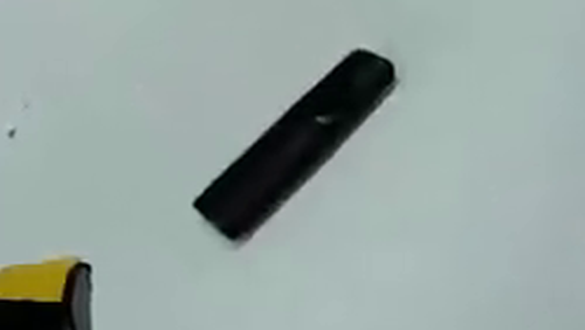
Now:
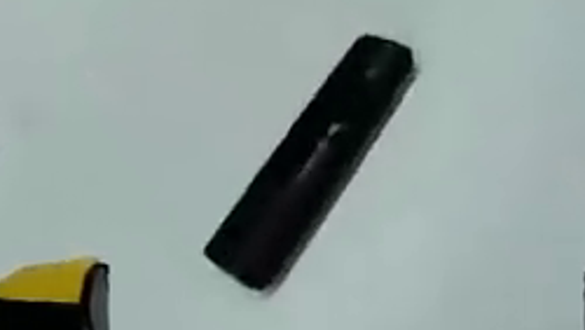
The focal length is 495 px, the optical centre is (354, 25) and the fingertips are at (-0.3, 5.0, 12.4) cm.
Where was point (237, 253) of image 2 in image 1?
[221, 209]
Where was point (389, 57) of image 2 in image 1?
[376, 70]
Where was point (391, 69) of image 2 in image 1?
[376, 79]
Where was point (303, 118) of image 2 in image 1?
[292, 111]
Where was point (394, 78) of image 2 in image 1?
[377, 87]
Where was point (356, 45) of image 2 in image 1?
[349, 58]
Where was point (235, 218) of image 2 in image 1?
[222, 182]
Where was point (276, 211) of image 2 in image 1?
[259, 179]
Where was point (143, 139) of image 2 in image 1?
[158, 115]
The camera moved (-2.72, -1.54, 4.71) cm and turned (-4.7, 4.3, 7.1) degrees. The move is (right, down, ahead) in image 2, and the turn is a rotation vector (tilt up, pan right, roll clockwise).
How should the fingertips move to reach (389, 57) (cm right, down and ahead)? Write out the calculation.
Same point in image 1: (376, 70)
Lens distortion: small
Corrected for the turn = (376, 70) rotated by (4.7, -4.3, -7.1) degrees = (342, 29)
Shift in x = 342 - 389 = -47 px
Pixels from centre = 342 - 354 = -12 px
Depth = (focal length · move right - pixels from centre · move ahead) / shift = (495 · (-2.72) - (-12) · 4.71) / (-47) = (-1346.4 - (-56.52)) / (-47) = -1289.88 / (-47) = 27.4 cm
Right of the camera = (x - centre x) · depth / focal length = (389 - 354) · 27.4 / 495 = 1.9 cm
Down from the camera = (y - centre y) · depth / focal length = (57 - 25) · 27.4 / 495 = 1.8 cm
From the fingertips = (right, down, depth) - fingertips = (1.9, 1.8, 27.4) - (-0.3, 5.0, 12.4) = (2.2, -3.2, 15.0) cm
Is that point where the fingertips would close? no
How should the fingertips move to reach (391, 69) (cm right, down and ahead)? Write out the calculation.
Same point in image 1: (376, 79)
Lens distortion: small
Corrected for the turn = (376, 79) rotated by (4.7, -4.3, -7.1) degrees = (343, 37)
Shift in x = 343 - 391 = -48 px
Pixels from centre = 343 - 354 = -11 px
Depth = (focal length · move right - pixels from centre · move ahead) / shift = (495 · (-2.72) - (-11) · 4.71) / (-48) = (-1346.4 - (-51.81)) / (-48) = -1294.59 / (-48) = 27.0 cm
Right of the camera = (x - centre x) · depth / focal length = (391 - 354) · 27.0 / 495 = 2.0 cm
Down from the camera = (y - centre y) · depth / focal length = (69 - 25) · 27.0 / 495 = 2.4 cm
From the fingertips = (right, down, depth) - fingertips = (2.0, 2.4, 27.0) - (-0.3, 5.0, 12.4) = (2.3, -2.6, 14.6) cm
Is that point where the fingertips would close? no
